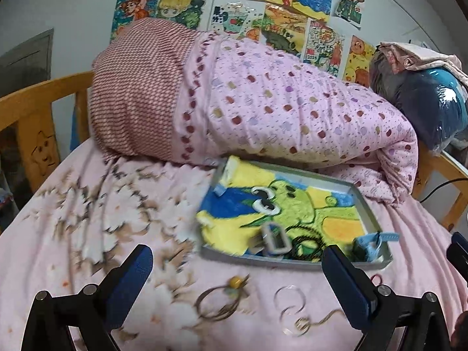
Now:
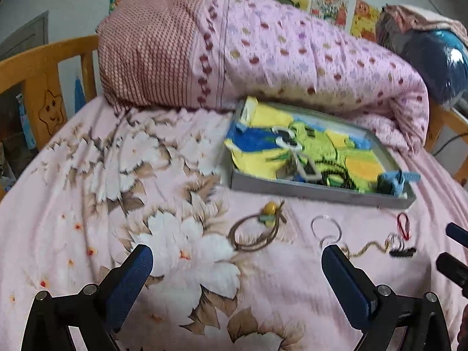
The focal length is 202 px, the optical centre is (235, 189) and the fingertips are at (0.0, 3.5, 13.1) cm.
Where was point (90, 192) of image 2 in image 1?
[76, 248]
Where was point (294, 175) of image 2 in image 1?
[263, 246]
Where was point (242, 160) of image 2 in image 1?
[214, 230]
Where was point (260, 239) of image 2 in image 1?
[222, 311]
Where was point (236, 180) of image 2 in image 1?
[206, 252]
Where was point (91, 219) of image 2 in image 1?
[77, 276]
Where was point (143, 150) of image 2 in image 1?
[126, 209]
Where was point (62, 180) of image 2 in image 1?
[52, 229]
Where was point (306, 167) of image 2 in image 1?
[276, 238]
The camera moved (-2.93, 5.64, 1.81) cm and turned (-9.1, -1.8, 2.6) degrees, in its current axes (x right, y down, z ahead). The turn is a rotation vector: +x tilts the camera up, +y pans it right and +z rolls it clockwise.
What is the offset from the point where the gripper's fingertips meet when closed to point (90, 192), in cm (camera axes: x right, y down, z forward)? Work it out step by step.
Match in image 1: (76, 248)
Lens distortion: too large to triangulate
Depth by eye ≈ 21.2 cm
Right of the camera ≈ -18.7 cm
Down from the camera ≈ 0.4 cm
From the fingertips = (right, down, depth) - fingertips = (-18.7, 0.4, 21.2) - (0.0, 3.5, 13.1) = (-18.7, -3.1, 8.1) cm
Would the fingertips close on that exact spot? no
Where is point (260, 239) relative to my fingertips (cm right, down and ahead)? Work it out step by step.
Match in image 1: (222, 311)
Lens distortion: too large to triangulate
Depth by eye ≈ 21.5 cm
Right of the camera ≈ 2.8 cm
Down from the camera ≈ 5.5 cm
From the fingertips = (right, down, depth) - fingertips = (2.8, 5.5, 21.5) - (0.0, 3.5, 13.1) = (2.8, 2.0, 8.4) cm
Would the fingertips close on that exact spot? no
